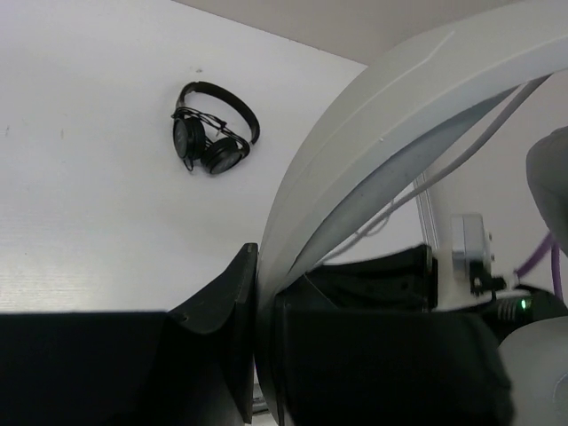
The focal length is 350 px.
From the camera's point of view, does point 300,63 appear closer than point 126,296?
No

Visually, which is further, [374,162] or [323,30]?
[323,30]

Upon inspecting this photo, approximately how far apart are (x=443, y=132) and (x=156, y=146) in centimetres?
55.6

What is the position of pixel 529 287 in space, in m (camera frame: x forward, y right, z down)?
(0.293, 0.208, 0.061)

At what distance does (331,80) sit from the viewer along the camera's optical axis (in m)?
0.811

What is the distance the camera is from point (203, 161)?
22.16 inches

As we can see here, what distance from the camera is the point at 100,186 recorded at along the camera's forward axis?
20.23 inches

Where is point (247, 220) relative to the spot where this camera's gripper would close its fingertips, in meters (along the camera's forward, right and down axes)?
(0.462, -0.058, -0.009)

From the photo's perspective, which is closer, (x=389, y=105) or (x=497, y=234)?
(x=389, y=105)

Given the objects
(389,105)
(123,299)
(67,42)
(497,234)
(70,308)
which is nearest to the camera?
(389,105)

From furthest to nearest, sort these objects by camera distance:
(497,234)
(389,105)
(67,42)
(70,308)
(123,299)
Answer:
(497,234), (67,42), (123,299), (70,308), (389,105)

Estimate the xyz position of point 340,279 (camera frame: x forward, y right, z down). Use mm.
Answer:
(331, 53, 60)

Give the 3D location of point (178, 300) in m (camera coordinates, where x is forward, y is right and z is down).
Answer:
(0.523, -0.158, 0.127)

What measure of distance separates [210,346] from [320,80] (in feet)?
2.703

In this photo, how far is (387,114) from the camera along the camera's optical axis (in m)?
0.076

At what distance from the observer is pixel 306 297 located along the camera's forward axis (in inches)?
3.43

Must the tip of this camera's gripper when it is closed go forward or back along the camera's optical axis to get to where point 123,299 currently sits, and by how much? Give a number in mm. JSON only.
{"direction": "forward", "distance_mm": 339}

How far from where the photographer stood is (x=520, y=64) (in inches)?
2.56

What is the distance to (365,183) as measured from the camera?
8.3 cm

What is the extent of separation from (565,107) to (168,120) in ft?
2.399

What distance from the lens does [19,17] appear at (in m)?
0.525

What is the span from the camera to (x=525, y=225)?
70.3cm

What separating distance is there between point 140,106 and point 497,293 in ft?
1.849

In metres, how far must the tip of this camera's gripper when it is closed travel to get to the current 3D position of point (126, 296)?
0.416

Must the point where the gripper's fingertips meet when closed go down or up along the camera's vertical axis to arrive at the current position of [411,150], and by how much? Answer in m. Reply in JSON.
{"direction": "up", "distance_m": 0.032}

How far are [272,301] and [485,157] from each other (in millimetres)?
855

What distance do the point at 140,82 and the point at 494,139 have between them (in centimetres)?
73.9
